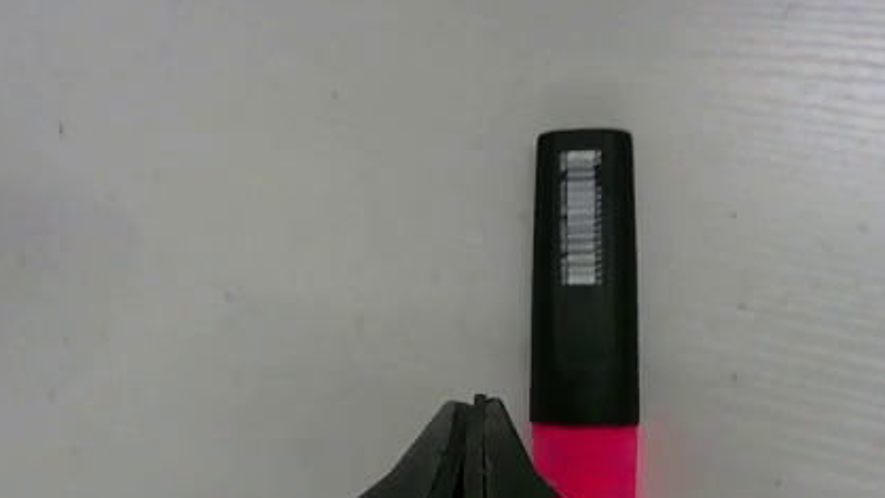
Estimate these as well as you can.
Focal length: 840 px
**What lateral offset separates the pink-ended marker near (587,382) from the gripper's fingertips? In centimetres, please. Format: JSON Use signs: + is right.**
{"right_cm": 2.6}

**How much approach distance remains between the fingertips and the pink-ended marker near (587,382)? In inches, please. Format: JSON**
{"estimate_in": 1.4}

